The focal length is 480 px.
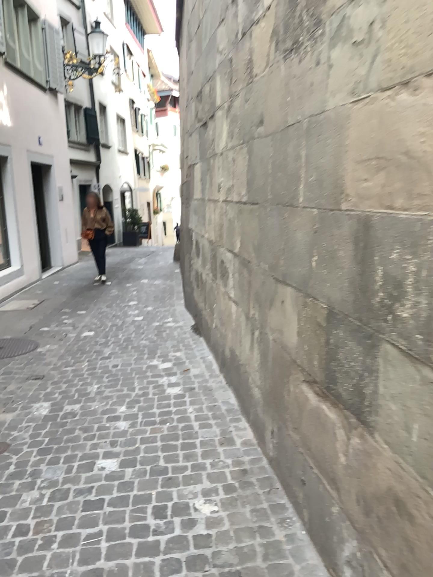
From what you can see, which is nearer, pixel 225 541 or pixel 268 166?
pixel 225 541

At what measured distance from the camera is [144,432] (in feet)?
9.70

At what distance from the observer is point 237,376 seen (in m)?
3.39

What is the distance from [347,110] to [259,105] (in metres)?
1.13

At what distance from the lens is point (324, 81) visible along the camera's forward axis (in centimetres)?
185

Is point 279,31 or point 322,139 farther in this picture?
point 279,31

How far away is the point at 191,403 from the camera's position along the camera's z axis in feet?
11.0

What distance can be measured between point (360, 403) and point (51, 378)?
302cm

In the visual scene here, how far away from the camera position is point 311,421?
6.63 feet

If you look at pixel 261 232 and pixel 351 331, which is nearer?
pixel 351 331

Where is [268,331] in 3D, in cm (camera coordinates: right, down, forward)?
(29, 27, 262)

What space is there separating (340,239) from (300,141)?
589 mm

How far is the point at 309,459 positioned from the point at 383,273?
1.02m

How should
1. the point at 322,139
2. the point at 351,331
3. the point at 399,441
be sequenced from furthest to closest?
1. the point at 322,139
2. the point at 351,331
3. the point at 399,441

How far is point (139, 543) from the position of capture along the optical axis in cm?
205

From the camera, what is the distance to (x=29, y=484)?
8.22ft

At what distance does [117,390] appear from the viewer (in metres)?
3.63

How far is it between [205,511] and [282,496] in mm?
366

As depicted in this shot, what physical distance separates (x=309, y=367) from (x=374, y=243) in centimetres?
76

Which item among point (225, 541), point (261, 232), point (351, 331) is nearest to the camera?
point (351, 331)

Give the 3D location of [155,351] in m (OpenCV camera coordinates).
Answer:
(-0.56, 0.64, 4.48)

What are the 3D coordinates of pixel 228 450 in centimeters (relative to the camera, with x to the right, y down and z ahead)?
(7, 95, 272)

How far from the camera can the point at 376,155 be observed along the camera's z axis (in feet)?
4.70
